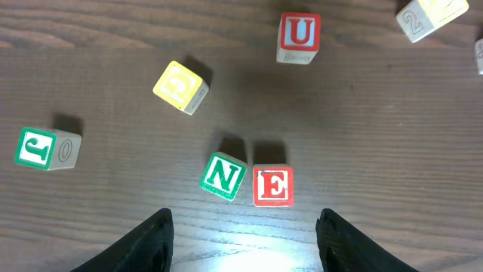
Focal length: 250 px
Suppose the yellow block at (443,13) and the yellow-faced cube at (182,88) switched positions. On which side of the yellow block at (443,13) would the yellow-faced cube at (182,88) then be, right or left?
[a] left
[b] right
b
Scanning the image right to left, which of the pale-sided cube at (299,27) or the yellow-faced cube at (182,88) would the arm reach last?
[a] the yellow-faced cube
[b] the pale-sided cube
a
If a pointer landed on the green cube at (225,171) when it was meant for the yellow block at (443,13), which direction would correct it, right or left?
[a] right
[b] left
a
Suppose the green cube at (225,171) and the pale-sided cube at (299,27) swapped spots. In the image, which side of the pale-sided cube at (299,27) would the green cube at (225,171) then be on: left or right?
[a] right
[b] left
a
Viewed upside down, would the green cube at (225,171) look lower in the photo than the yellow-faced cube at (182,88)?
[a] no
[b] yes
a
